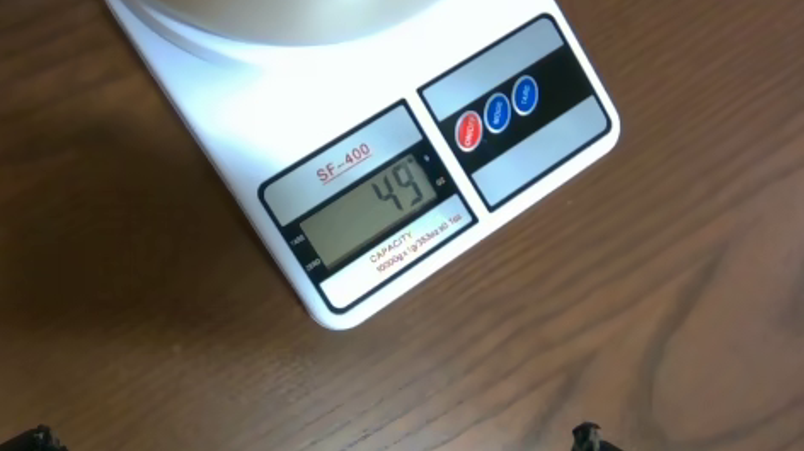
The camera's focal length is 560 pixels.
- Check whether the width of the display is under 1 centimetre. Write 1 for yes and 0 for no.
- 0
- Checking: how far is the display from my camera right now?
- 20.5 centimetres
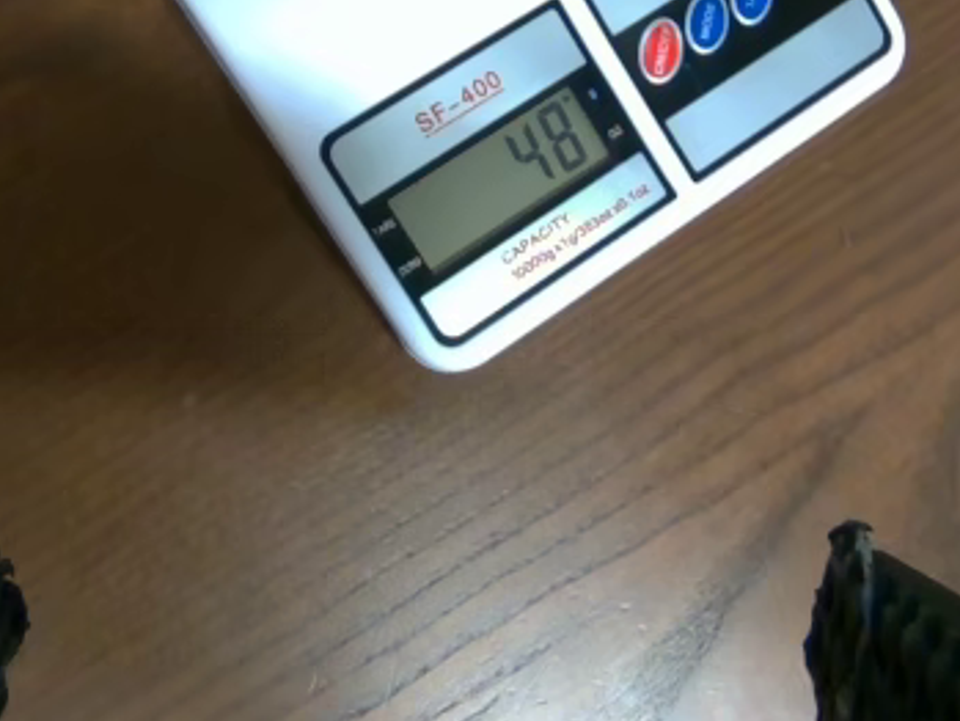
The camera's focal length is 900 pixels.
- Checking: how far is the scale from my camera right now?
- 20.8 centimetres
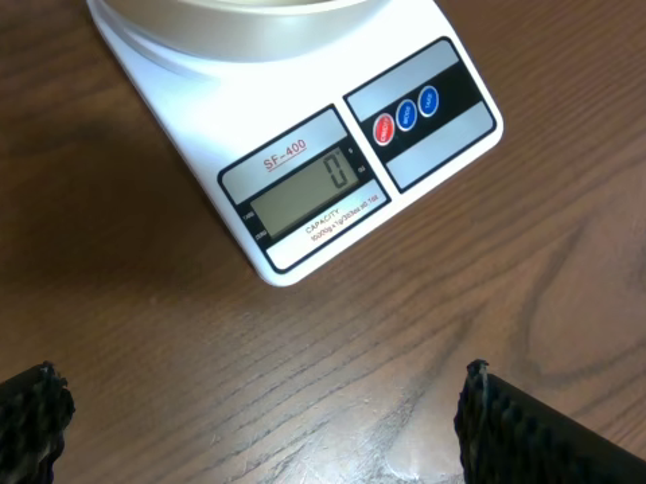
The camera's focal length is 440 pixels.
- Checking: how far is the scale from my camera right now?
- 20.7 centimetres
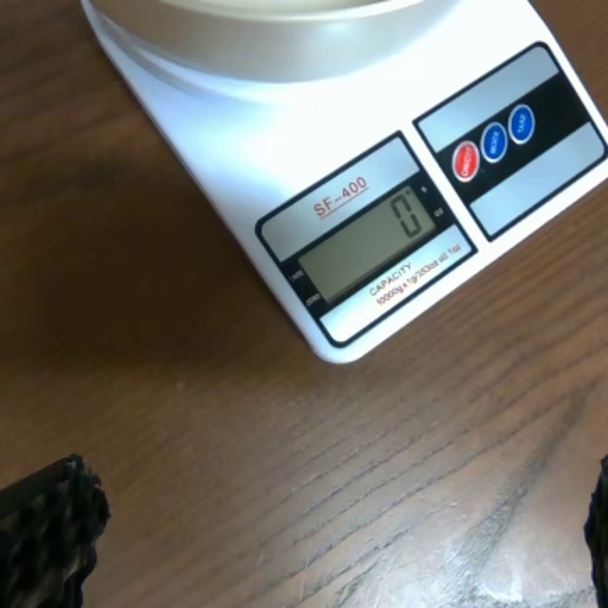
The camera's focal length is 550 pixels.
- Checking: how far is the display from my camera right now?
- 20.5 centimetres
